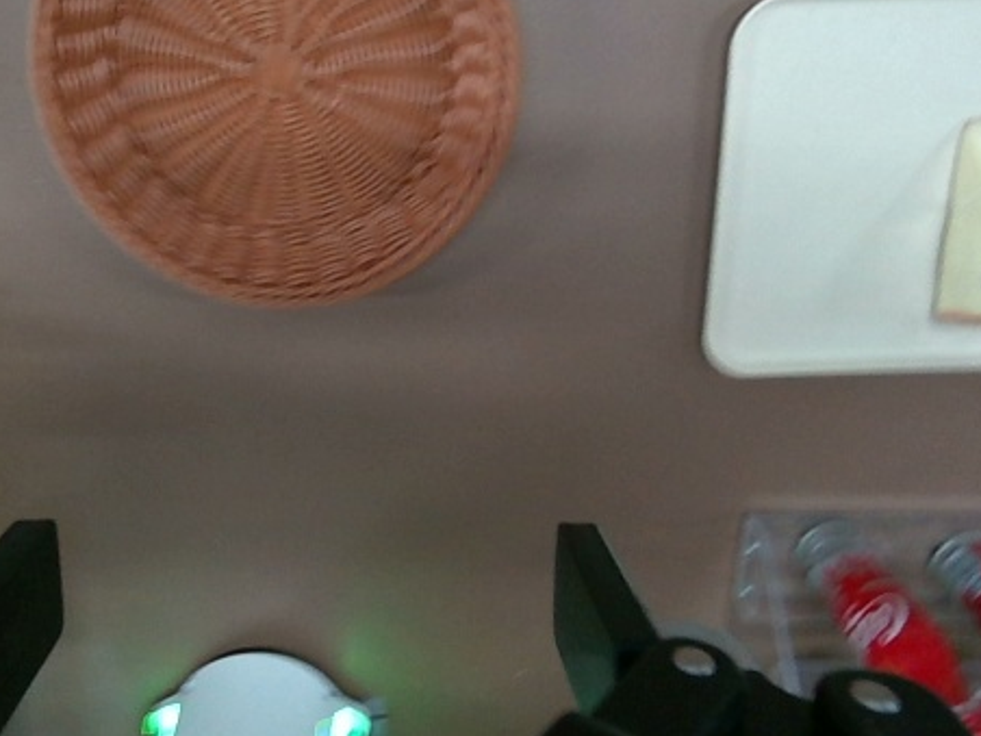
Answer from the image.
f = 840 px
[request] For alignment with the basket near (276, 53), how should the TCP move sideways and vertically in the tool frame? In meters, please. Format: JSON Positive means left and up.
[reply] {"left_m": 0.050, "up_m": 0.124}
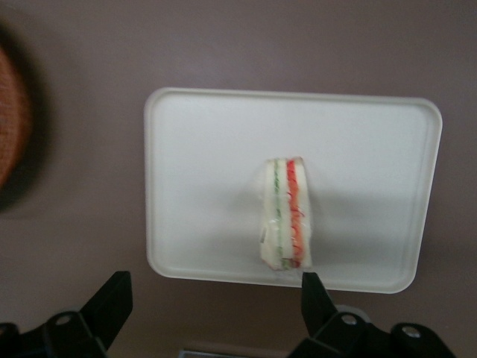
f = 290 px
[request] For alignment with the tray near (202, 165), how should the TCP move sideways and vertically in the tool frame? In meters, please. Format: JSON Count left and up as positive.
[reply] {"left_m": 0.038, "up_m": 0.037}
